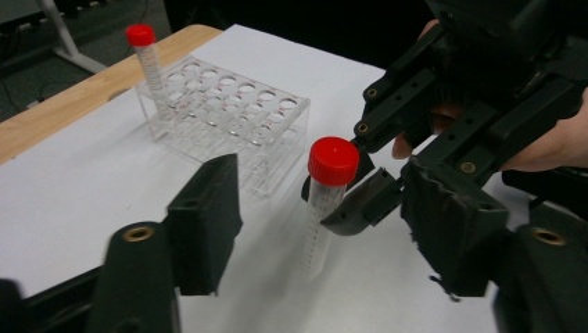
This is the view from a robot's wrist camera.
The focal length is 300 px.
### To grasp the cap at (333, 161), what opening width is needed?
20mm

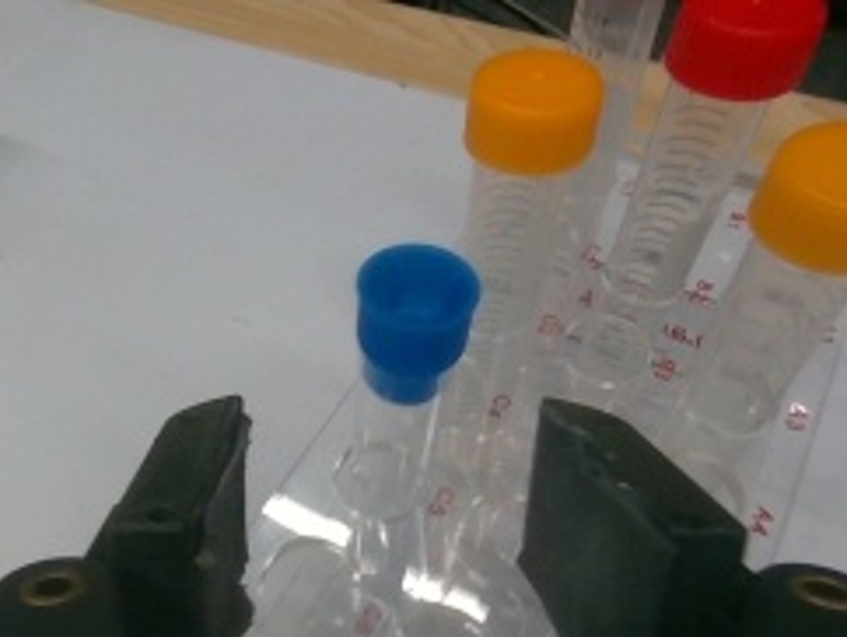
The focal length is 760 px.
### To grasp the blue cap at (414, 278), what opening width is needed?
14mm

